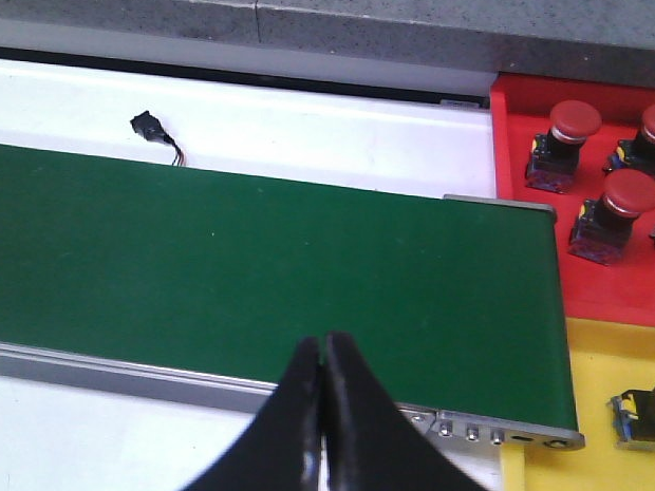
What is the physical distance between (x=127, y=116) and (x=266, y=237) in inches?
9.66

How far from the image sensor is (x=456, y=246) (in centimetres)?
35.1

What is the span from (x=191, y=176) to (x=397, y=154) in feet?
0.65

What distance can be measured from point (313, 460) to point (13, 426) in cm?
35.5

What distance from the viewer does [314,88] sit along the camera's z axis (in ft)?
1.74

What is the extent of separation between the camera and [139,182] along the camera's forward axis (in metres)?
0.37

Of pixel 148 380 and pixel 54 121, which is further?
pixel 54 121

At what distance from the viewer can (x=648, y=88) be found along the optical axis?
0.46m

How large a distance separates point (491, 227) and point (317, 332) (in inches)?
5.59

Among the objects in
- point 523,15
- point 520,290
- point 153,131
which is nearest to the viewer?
point 520,290

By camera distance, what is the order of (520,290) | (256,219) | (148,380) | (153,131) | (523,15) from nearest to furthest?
(148,380)
(520,290)
(256,219)
(523,15)
(153,131)

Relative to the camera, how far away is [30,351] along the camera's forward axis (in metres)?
0.31

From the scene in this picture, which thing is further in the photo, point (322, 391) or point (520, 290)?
point (520, 290)

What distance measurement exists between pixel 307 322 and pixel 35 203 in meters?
0.21

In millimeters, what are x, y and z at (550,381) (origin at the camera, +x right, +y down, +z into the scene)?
(127, 78, 303)

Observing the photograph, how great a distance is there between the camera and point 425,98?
0.52 meters

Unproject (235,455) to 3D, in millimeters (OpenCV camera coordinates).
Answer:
(-12, 28, 71)

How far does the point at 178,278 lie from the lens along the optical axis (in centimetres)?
33.4

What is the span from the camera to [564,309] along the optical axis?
0.33 meters

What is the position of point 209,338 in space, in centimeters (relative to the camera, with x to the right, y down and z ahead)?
(-7.0, 5.5, 31.2)

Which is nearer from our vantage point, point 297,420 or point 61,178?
point 297,420

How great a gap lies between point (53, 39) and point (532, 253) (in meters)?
0.48

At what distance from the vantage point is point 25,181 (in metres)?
0.37
